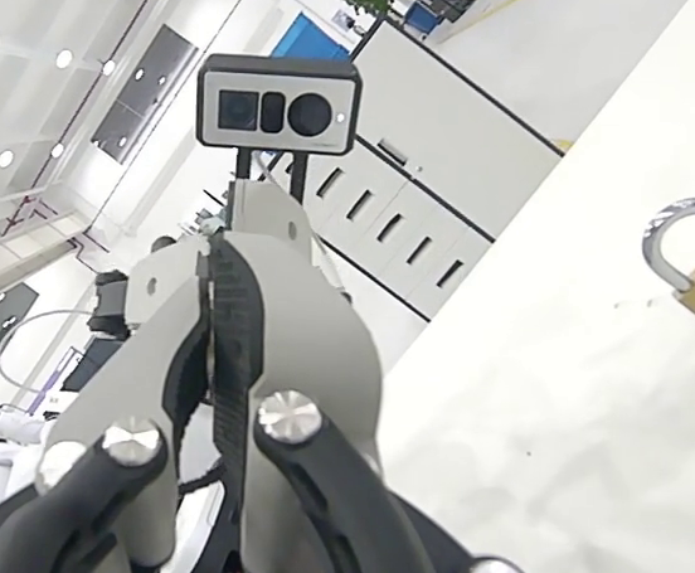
How much farther than the surface at (78,557) is the surface at (15,256) from the camera? (Unit: m) Digits only.
=> 5.70
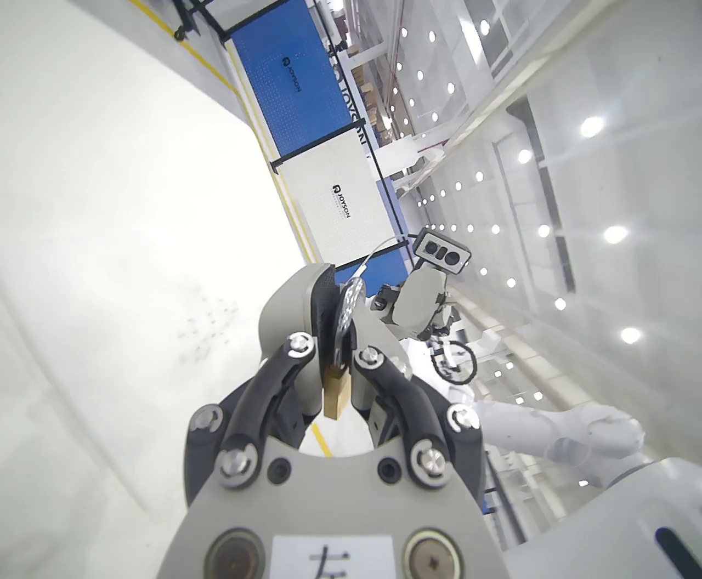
How much farther than the white label at (332,557) is the surface at (413,72) from the camera? (Unit: m) Digits only.
=> 5.48
